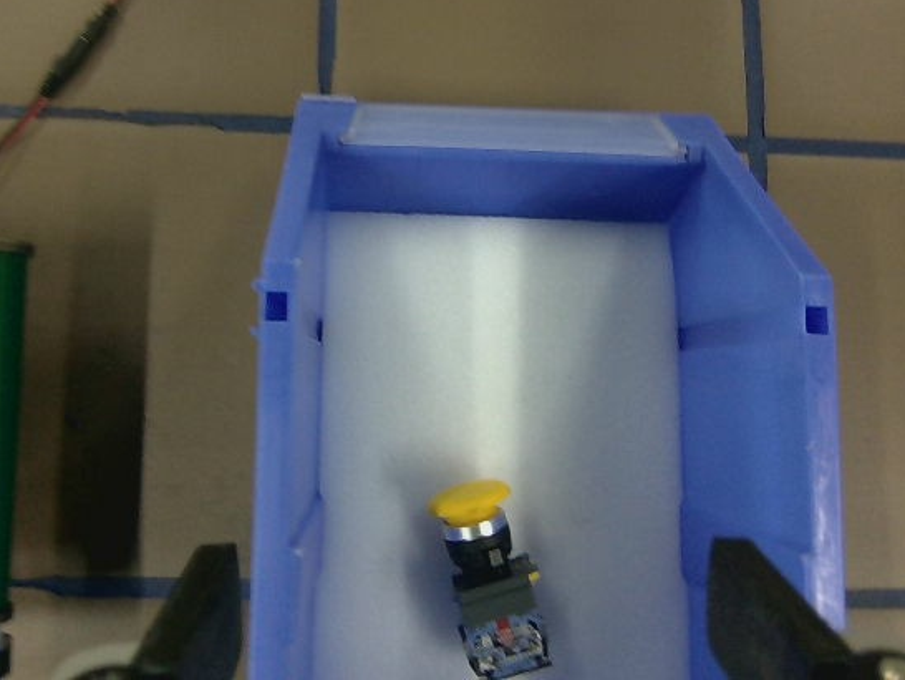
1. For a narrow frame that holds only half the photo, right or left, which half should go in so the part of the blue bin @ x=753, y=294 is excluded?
left
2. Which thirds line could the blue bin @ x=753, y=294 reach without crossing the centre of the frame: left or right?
right
